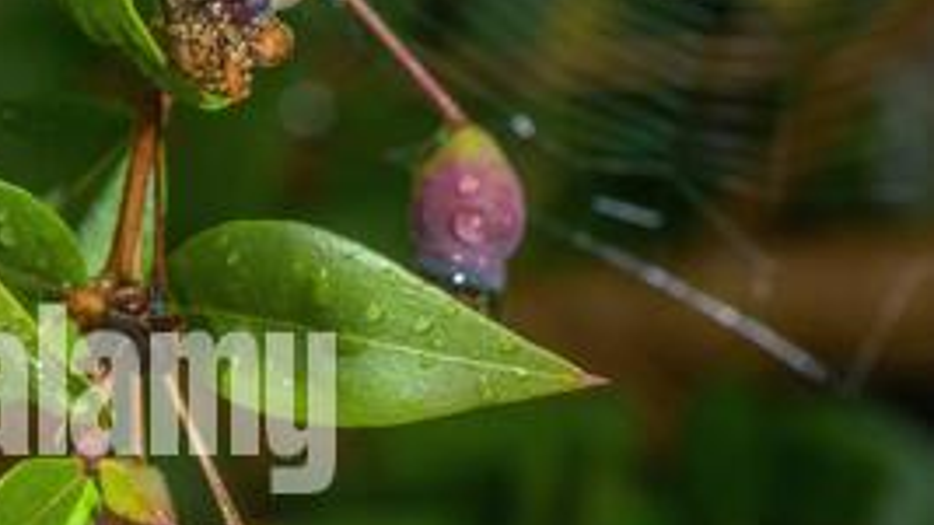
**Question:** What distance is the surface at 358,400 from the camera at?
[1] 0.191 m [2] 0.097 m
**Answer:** 1

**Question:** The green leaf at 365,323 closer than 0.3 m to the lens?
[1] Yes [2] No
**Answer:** 1

